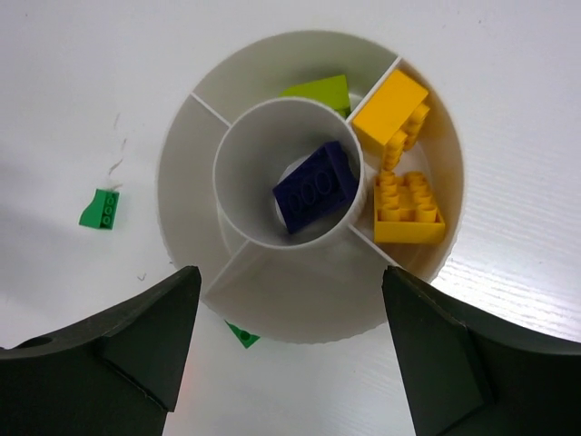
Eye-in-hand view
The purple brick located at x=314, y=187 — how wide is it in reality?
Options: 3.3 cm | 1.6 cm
3.3 cm
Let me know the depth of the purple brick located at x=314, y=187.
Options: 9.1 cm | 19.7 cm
19.7 cm
